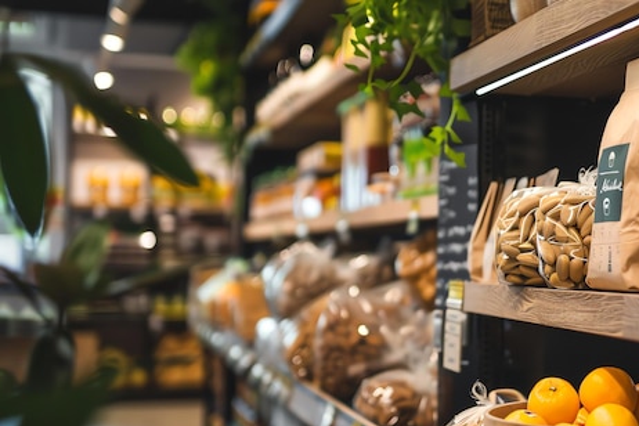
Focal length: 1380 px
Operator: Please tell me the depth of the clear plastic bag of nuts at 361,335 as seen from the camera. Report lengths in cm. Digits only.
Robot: 253.6
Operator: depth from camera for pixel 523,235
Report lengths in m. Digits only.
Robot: 1.668
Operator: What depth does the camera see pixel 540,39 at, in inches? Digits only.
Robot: 66.0
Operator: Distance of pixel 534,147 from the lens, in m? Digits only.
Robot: 2.064
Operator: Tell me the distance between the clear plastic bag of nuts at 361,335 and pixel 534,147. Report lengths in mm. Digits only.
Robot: 633
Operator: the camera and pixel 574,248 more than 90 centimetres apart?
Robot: yes
